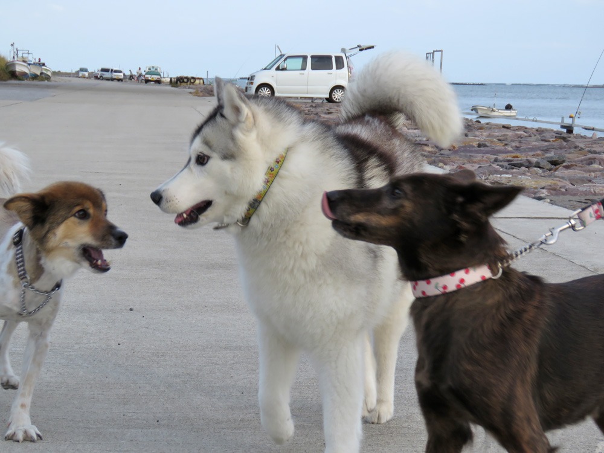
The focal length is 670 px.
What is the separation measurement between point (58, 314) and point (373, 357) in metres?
2.15

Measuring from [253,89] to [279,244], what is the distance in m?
24.3

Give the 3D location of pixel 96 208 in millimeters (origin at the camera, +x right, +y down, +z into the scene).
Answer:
(-1088, -97, 3523)

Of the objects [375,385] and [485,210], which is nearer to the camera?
[485,210]

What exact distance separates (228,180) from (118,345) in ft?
5.22

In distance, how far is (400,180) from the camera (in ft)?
8.38

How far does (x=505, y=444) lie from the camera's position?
2.20m

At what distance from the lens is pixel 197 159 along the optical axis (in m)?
3.00

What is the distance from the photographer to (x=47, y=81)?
54781 mm

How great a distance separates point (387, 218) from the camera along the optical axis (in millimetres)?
2500

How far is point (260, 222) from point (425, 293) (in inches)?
32.3

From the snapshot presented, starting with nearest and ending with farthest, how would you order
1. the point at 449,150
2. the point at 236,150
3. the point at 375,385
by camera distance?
1. the point at 236,150
2. the point at 375,385
3. the point at 449,150

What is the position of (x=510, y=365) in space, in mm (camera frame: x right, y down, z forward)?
(708, 470, 2260)

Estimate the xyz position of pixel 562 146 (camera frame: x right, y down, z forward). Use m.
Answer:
(6.22, -1.91, 15.93)

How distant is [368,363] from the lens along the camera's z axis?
3.54m

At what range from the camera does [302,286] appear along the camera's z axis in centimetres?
281

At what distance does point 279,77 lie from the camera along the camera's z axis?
27.2 meters

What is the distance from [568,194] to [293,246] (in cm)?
733

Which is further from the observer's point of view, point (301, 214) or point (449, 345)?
point (301, 214)

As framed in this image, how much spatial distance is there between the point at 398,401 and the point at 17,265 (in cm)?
208

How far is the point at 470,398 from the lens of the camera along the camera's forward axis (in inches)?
87.4

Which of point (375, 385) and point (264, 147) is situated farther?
point (375, 385)

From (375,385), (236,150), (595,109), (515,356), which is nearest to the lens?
(515,356)
